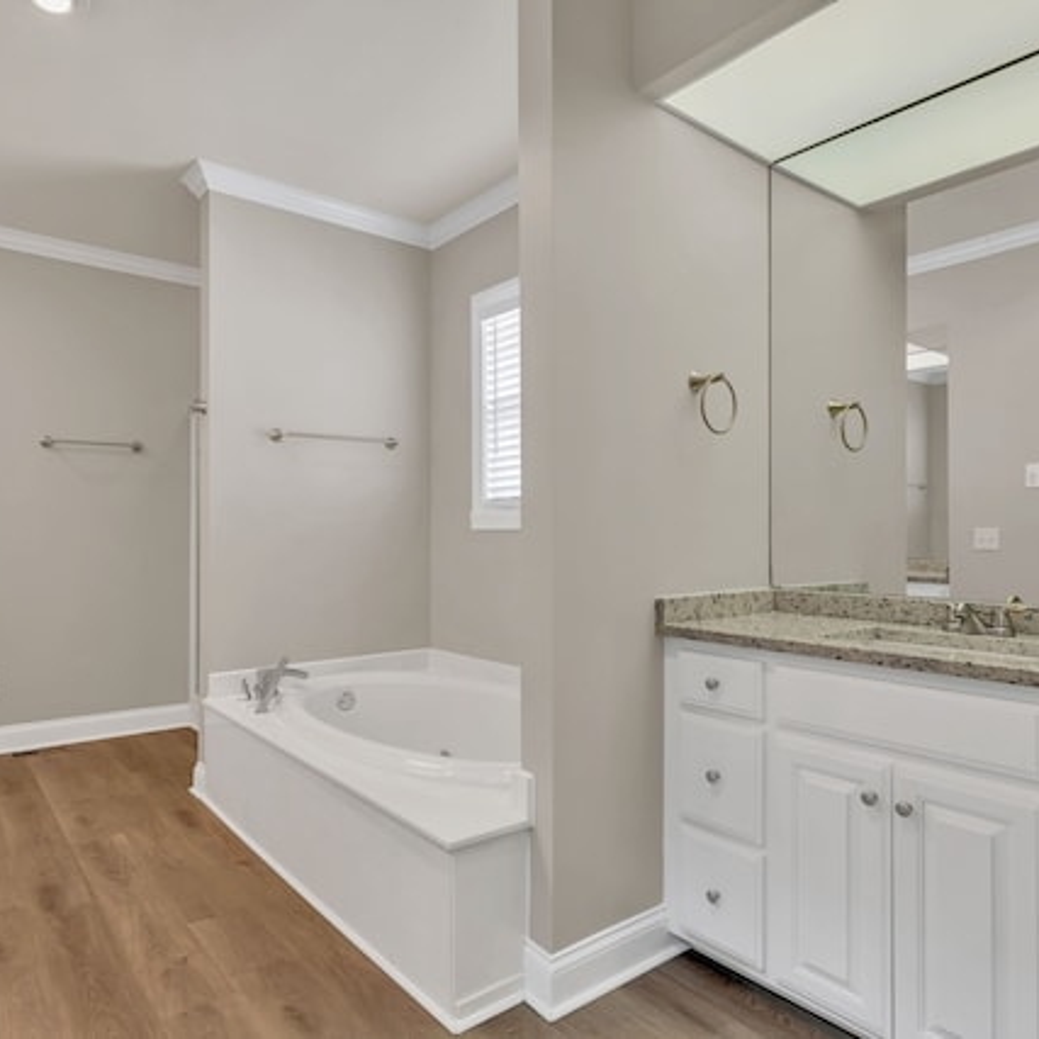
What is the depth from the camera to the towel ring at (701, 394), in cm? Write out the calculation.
Opposite edges: (697, 372), (723, 435)
Real size across the view ≈ 18.9 cm
Size in the image = √((723 - 697)² + (435 - 372)²) = 68 px
Focal length ≈ 770 px
Depth = focal length · real size / size in the image = 770 · 18.9 / 68 = 214.0 cm
